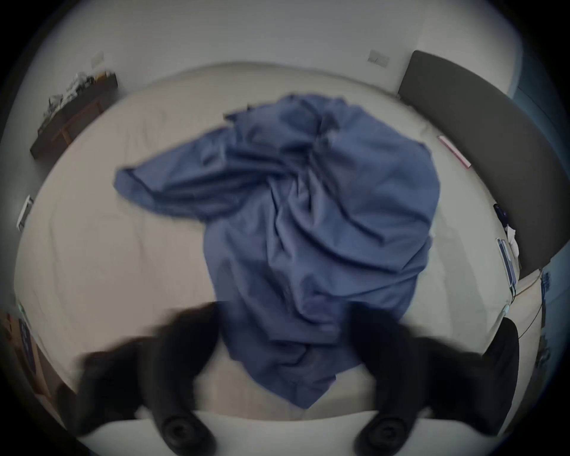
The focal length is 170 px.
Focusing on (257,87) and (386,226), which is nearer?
(386,226)

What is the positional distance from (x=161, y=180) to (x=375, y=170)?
0.235 m

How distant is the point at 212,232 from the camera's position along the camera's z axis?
145mm

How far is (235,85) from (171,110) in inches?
9.51

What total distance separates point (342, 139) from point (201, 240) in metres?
0.174

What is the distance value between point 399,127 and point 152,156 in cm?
63.4

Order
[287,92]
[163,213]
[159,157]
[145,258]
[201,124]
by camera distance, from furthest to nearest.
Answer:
[287,92], [201,124], [159,157], [163,213], [145,258]

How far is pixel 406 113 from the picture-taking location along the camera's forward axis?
0.567m

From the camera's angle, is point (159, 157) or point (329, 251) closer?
point (329, 251)

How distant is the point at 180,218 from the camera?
15.2 cm

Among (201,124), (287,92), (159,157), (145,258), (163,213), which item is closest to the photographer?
(145,258)

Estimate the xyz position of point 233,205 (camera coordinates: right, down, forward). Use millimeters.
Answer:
(-51, -23, 160)

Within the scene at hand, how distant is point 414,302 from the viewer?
13.6cm

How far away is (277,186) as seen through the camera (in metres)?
0.177

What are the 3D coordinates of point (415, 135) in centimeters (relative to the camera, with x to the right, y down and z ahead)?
(42.6, -30.4, 38.6)

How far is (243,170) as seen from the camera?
176 millimetres

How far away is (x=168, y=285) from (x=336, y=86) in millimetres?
857

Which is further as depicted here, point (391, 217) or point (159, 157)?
point (159, 157)

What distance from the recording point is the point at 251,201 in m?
0.168

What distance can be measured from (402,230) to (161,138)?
0.405 meters

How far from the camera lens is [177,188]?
16.0 centimetres

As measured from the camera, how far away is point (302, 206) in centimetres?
17.8

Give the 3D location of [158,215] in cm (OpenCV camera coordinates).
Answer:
(-13.7, -1.4, 15.0)
